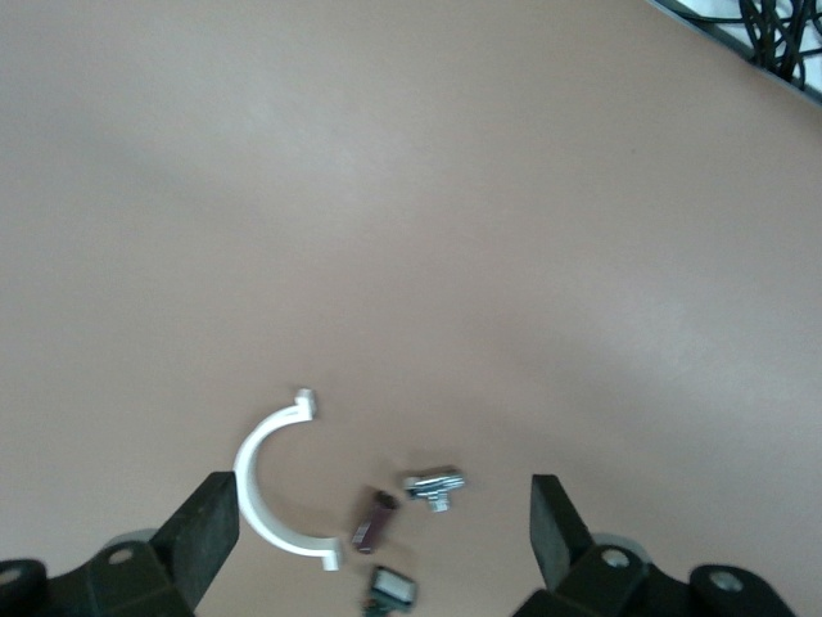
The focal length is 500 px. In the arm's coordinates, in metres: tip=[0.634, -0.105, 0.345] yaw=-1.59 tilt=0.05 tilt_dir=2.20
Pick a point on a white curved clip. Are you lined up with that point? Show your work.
White curved clip: at (254, 510)
Spot straight below the gripper: (419, 334)
Offset right in the picture ~ -0.180 m
Offset up in the picture ~ -0.189 m
Picture right, in the arm's axes = (cos(yaw), sin(yaw)) = (cos(-1.59), sin(-1.59)) = (-0.019, -1.000)
Picture up, in the arm's axes = (-sin(yaw), cos(yaw)) = (1.000, -0.019)
Move = offset right * picture right + offset up * picture up = -0.180 * (-0.019, -1.000) + (-0.189) * (1.000, -0.019) = (-0.186, 0.184) m
Target = tip + move = (0.634, -0.105) + (-0.186, 0.184) = (0.448, 0.079) m
Length of the move = sqrt((-0.186)**2 + 0.184**2) = 0.262 m
Lined up (within 0.02 m)? 0.262 >= 0.02, so no
